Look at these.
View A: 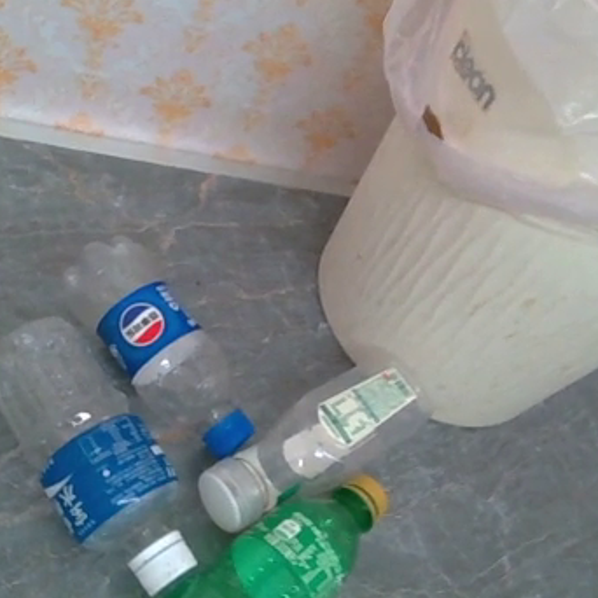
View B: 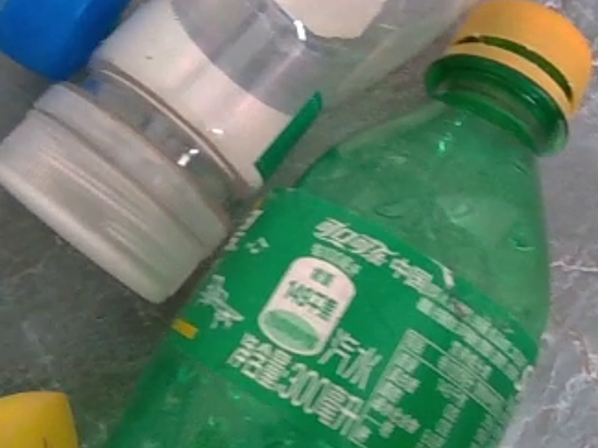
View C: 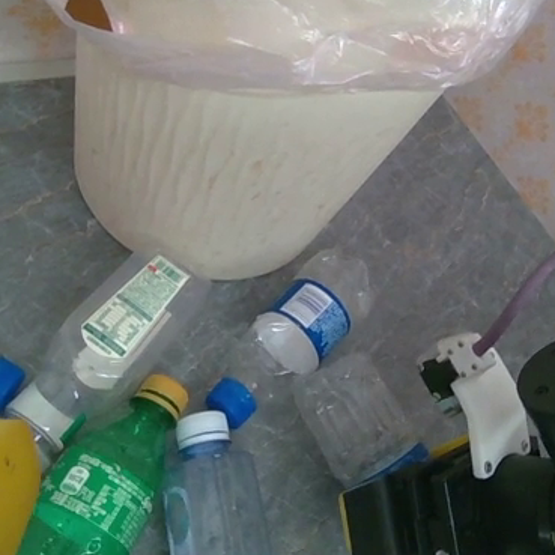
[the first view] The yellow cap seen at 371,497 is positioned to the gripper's right.
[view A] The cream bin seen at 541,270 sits 0.33 metres from the gripper's fingertips.
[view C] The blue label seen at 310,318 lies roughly 0.32 metres from the fingertips.
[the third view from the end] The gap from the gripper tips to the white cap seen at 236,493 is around 0.30 metres.
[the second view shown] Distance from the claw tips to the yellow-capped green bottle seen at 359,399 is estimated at 0.01 metres.
